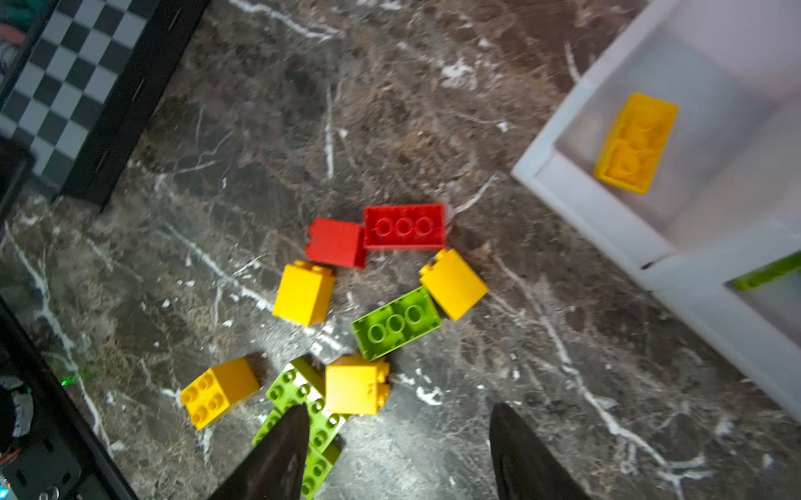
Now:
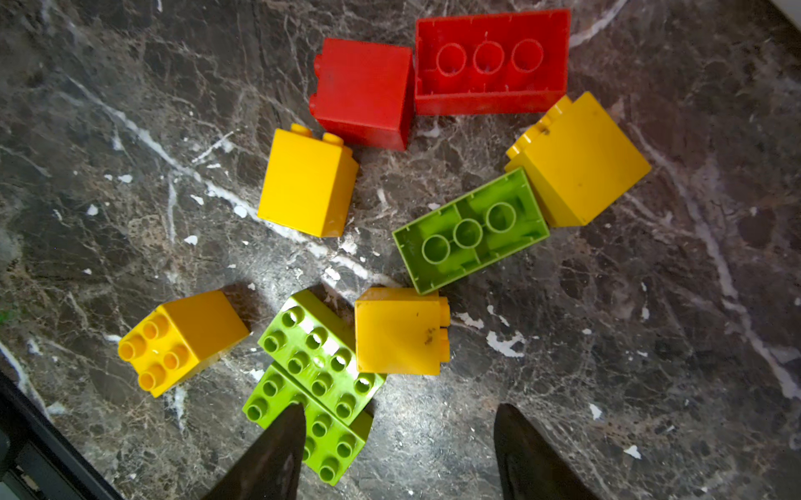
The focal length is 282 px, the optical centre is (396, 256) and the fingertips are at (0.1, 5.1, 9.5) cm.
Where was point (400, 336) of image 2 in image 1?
[353, 389]
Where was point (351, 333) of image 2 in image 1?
[324, 388]
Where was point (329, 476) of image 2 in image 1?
[306, 492]
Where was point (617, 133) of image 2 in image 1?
[469, 271]
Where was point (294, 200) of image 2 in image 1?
[293, 305]
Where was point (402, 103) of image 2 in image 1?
[355, 252]
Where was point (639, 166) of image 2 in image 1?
[481, 289]
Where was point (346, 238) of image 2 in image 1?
[326, 323]
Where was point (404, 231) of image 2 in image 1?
[358, 322]
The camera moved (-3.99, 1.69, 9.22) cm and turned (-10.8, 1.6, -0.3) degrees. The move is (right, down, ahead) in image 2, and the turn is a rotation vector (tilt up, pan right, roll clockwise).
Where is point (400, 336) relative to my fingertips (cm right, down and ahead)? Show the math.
Match in image 1: (353, 389)
Lens distortion: small
With the camera's turn undone = (353, 389) rotated by (10.8, -1.6, 0.3) degrees = (347, 329)
Parallax in x = 347 - 400 = -53 px
Pixels from centre = 347 - 396 = -49 px
Depth = (focal length · move right - pixels from centre · move ahead) / parallax = (282 · (-3.99) - (-49) · 9.22) / (-53) = (-1125.18 - (-451.78)) / (-53) = -673.4 / (-53) = 12.7 cm
Right of the camera ≈ 0.2 cm
Down from the camera ≈ 3.4 cm
Offset = (right, down, depth) - fingertips = (0.2, 3.4, 12.7) - (0.1, 5.1, 9.5) = (0.1, -1.7, 3.2) cm
Would the fingertips close on that exact spot? no
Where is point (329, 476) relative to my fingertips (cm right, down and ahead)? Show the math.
Match in image 1: (306, 492)
Lens distortion: small, but non-square pixels can throw off triangulation
Depth ≈ 14.8 cm
Right of the camera ≈ -3.6 cm
Down from the camera ≈ 10.8 cm
Offset = (right, down, depth) - fingertips = (-3.6, 10.8, 14.8) - (0.1, 5.1, 9.5) = (-3.7, 5.7, 5.3) cm
Would the fingertips close on that exact spot? no
